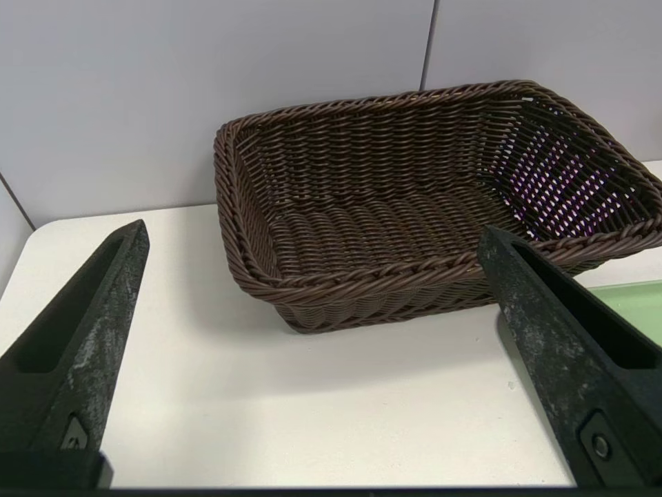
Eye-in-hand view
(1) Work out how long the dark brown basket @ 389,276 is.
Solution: 296 mm
